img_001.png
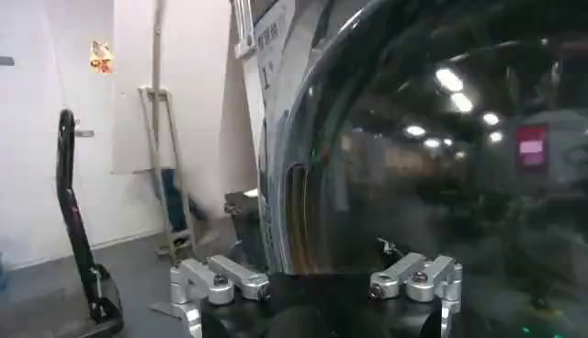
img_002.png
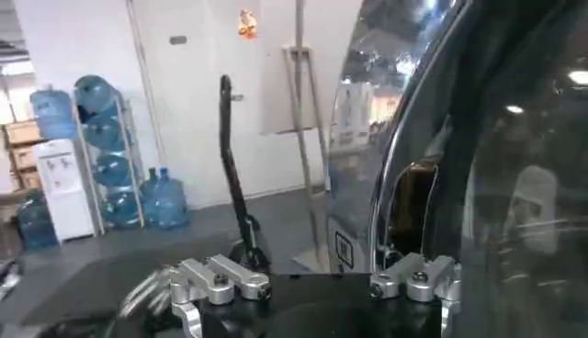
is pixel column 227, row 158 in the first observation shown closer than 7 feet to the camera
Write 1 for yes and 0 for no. 0
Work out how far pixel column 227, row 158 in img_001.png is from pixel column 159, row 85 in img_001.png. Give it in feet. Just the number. 6.3
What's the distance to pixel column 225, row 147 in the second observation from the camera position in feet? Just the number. 3.5
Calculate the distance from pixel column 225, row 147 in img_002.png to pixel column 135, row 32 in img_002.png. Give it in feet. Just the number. 8.7
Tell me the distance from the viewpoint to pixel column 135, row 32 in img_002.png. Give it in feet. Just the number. 9.7
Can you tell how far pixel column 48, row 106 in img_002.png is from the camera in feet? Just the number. 8.3
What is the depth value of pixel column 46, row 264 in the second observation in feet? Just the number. 7.4
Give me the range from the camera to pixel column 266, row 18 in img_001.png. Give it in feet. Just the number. 1.4
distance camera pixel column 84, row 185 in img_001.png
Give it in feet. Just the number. 9.5
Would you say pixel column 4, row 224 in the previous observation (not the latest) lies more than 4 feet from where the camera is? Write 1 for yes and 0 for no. 1
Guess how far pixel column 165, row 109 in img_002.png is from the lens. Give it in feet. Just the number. 10.2
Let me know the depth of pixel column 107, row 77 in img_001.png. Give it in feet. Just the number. 9.8
